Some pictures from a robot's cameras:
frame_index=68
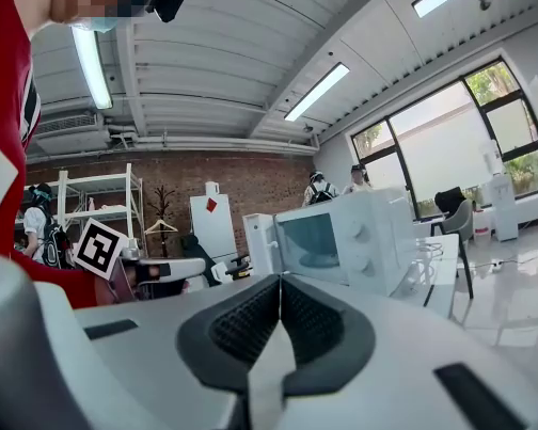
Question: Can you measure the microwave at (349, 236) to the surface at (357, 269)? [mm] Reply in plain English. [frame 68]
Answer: distance from the microwave at (349, 236) to the surface at (357, 269) is roughly 74 millimetres

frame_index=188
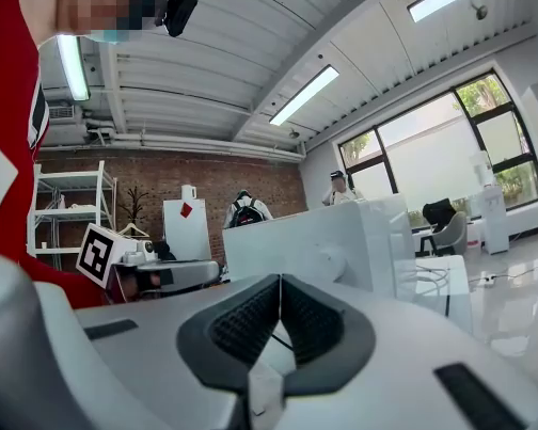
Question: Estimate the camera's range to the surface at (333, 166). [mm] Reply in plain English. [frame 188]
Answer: The distance from the camera to the surface at (333, 166) is 2925 millimetres.

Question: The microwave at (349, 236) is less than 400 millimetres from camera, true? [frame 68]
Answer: Yes

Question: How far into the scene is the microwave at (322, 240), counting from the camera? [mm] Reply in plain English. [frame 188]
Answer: The distance between the lens and the microwave at (322, 240) is 185 millimetres.

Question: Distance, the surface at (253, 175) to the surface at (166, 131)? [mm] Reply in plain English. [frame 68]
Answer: The surface at (166, 131) lies at a distance from the surface at (253, 175) of about 1607 millimetres.

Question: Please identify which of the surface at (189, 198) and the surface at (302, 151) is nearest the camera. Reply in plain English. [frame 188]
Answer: Looking at the surface at (189, 198) and the surface at (302, 151), the camera sits closer to the surface at (189, 198).

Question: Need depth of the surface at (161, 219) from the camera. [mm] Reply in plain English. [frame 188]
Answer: The surface at (161, 219) has a depth from the camera of 2084 millimetres.

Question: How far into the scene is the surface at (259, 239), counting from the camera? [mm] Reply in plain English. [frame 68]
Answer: The estimated depth of the surface at (259, 239) from the camera is 316 millimetres.

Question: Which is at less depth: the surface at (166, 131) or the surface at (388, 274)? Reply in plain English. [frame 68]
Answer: Of the two, the surface at (166, 131) and the surface at (388, 274), the one nearest the camera is the surface at (388, 274).

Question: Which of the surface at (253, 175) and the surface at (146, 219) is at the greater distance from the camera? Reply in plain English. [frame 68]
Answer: Of the surface at (253, 175) and the surface at (146, 219), the camera is farther from the surface at (253, 175).

